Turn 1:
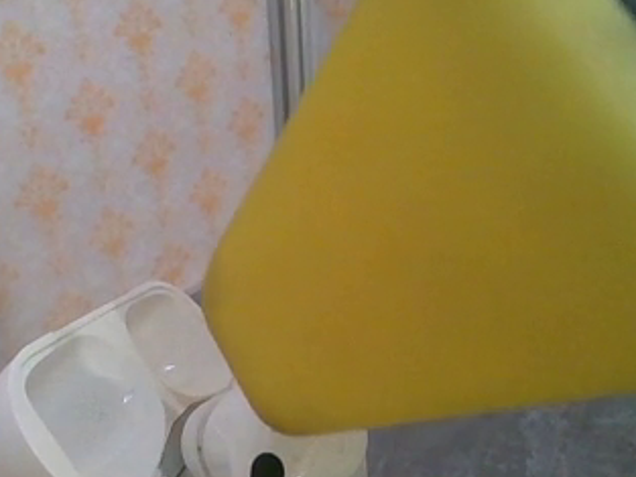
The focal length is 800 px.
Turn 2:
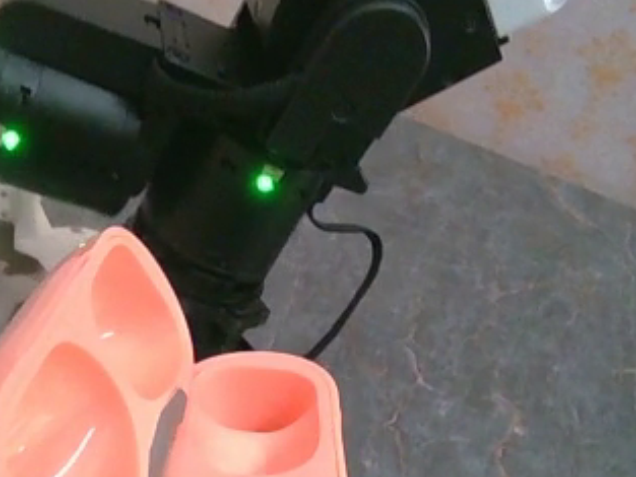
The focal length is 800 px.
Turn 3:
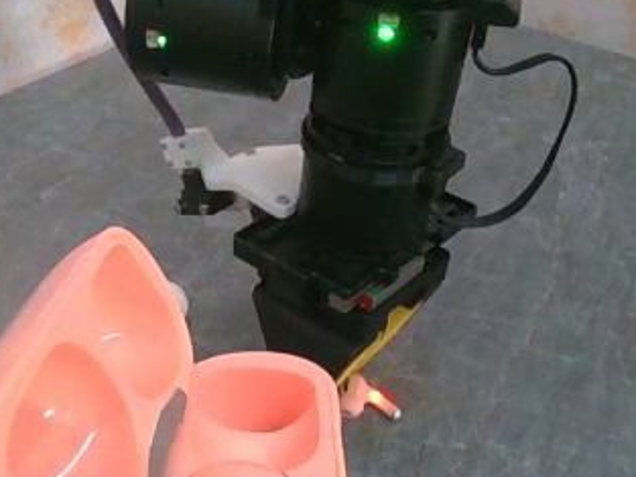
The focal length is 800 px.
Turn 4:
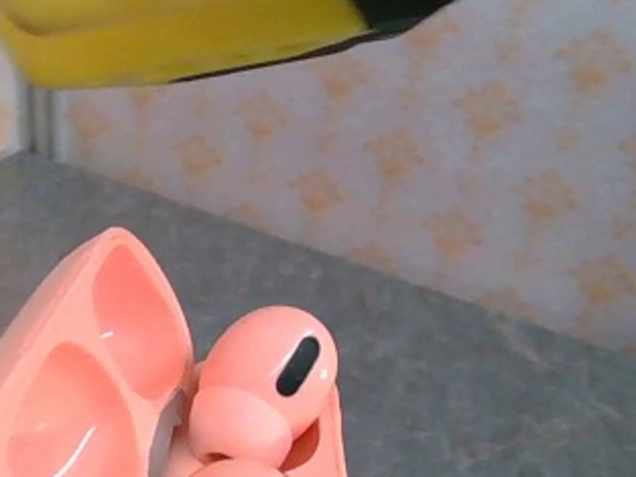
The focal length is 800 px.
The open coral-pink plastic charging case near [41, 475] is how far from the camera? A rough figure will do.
6 centimeters.
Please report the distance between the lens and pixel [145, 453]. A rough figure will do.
8 centimeters.
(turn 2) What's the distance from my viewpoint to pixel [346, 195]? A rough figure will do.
68 centimeters.
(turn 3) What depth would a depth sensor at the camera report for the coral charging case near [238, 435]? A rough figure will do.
10 centimeters.
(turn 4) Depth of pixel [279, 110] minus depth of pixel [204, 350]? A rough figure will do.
18 centimeters.
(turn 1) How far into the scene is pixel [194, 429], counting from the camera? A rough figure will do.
8 centimeters.
